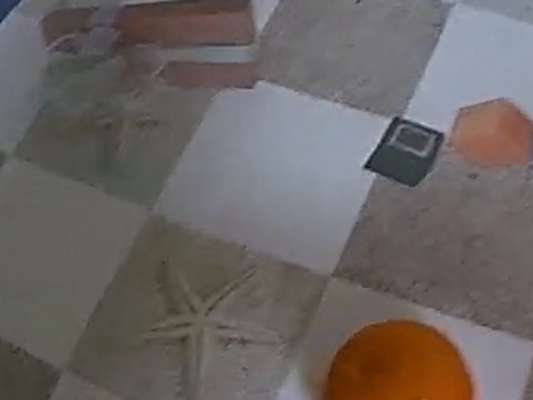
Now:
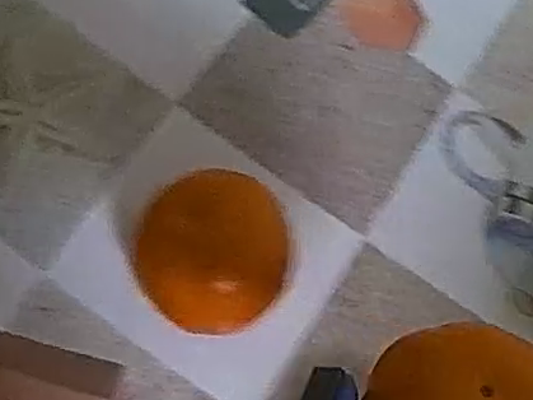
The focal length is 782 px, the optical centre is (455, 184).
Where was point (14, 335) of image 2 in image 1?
out of view
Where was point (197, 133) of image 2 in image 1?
[357, 295]
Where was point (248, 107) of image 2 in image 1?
[398, 258]
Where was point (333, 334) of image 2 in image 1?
out of view
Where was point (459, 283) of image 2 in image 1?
out of view
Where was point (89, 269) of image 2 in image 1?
out of view
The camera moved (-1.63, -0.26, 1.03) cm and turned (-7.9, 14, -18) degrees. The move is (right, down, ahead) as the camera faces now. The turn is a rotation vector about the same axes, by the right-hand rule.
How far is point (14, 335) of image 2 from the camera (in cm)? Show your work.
Same point in image 1: out of view, so can't triangulate
Estimated depth ≈ 16.9 cm
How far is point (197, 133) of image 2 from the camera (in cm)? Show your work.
Same point in image 1: (357, 295)
Lens distortion: too large to triangulate
Estimated depth ≈ 20.9 cm
